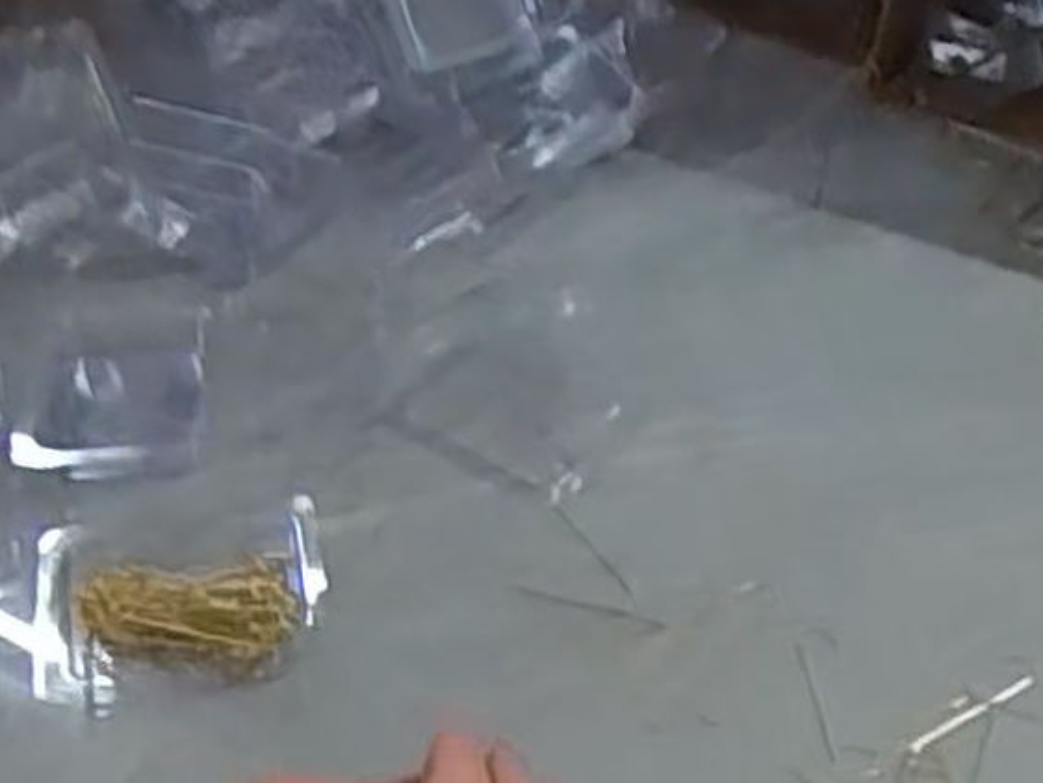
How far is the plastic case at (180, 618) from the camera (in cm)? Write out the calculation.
Endpoints: (31, 628), (330, 587)
Real size ≈ 10.3 cm
Apparent size = √((330 − 31)² + (628 − 587)²) = 302 px
Focal length ≈ 1490 px
Distance = focal length × real size ÷ apparent size = 1490 × 10.3 ÷ 302 = 50.8 cm
